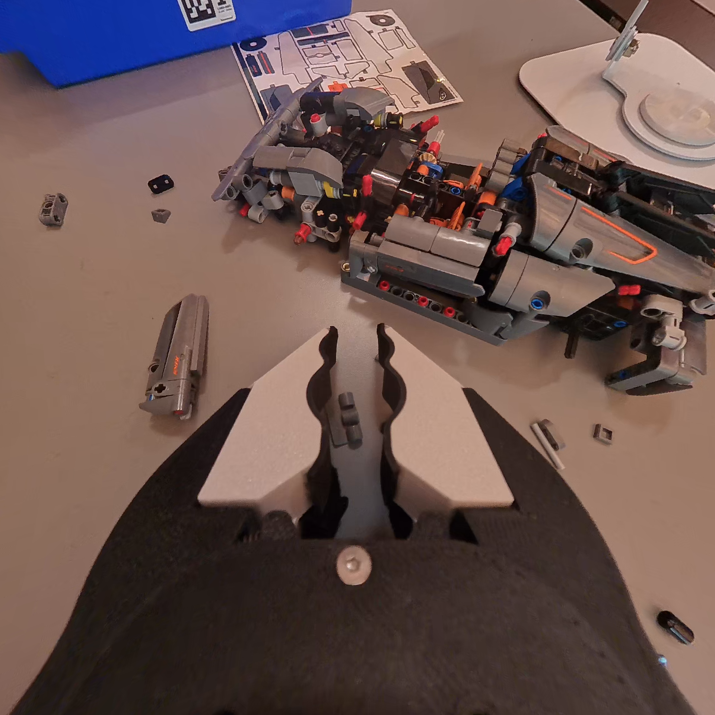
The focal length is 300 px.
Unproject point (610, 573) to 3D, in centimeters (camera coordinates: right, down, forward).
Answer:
(4.4, 3.8, 5.2)

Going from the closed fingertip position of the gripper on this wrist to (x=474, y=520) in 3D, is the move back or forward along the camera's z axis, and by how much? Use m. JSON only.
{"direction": "back", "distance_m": 0.093}

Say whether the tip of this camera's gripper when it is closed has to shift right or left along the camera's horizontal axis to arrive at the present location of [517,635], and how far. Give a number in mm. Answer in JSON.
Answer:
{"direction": "right", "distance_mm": 22}

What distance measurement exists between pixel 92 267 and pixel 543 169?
0.252 meters

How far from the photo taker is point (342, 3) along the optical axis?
0.896ft

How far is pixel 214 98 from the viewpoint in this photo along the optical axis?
0.792ft

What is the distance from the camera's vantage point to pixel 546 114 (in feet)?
0.803

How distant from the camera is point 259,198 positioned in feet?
0.603

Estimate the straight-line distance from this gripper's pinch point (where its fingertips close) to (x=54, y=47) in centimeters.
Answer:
31.4

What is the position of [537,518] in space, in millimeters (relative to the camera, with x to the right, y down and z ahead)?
(36, 32, 60)

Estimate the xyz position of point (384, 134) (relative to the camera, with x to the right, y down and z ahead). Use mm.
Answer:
(16, -129, 174)

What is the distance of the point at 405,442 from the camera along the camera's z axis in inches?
2.99

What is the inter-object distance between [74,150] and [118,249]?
0.103 meters

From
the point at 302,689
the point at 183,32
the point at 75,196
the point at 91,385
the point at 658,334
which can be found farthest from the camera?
the point at 183,32

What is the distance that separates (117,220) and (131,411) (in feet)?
0.433

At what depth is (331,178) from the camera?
15.1 cm

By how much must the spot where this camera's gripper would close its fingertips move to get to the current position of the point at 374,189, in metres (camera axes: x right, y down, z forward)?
(0.009, -0.075, 0.007)

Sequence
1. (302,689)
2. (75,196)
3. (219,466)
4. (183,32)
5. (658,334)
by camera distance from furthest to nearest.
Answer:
(183,32)
(75,196)
(658,334)
(219,466)
(302,689)

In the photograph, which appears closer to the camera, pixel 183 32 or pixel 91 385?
pixel 91 385

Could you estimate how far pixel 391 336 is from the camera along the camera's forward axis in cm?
12.1

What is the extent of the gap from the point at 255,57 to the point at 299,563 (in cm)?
36.8

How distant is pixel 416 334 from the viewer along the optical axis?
175mm

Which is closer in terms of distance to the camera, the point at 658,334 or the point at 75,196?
the point at 658,334

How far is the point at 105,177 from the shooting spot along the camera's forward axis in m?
0.210

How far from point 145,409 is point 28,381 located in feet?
0.250

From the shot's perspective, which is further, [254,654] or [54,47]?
[54,47]

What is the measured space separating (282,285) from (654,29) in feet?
1.461
